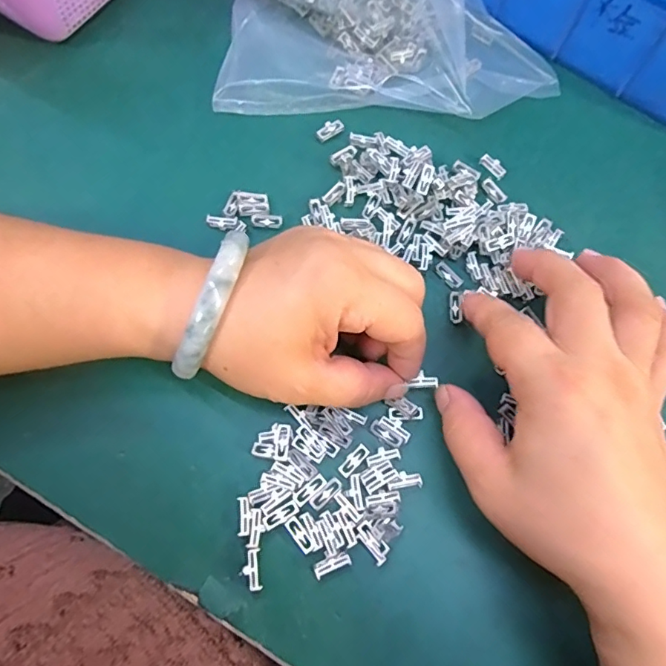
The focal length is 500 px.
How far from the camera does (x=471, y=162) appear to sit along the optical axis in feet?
0.952

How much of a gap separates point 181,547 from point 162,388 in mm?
73

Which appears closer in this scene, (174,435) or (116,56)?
(174,435)

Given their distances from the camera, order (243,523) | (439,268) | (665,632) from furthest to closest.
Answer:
(439,268), (243,523), (665,632)

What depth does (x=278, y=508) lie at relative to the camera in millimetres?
229

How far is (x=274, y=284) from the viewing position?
7.65 inches

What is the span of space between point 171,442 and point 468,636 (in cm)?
15.8

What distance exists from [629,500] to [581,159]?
0.212 metres

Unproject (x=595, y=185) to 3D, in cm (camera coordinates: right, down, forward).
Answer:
(15.6, -8.8, 28.9)

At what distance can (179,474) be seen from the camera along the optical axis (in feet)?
0.778

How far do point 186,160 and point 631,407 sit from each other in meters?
0.258

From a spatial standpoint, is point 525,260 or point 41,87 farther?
point 41,87

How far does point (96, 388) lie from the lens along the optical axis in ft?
0.806

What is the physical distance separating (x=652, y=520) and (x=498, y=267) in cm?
14.1

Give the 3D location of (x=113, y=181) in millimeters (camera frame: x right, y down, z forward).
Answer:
(-126, -87, 287)

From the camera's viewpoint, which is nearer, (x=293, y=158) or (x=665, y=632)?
(x=665, y=632)

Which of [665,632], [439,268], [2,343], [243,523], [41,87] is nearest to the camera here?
[665,632]

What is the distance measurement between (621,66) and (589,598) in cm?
29.3

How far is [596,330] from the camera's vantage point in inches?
7.66

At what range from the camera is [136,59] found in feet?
1.000

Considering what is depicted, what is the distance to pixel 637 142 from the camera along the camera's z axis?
11.74 inches

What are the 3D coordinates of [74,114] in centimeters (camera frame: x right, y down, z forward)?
(-15.2, -12.9, 29.3)

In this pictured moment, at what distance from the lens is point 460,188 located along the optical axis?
0.900 feet
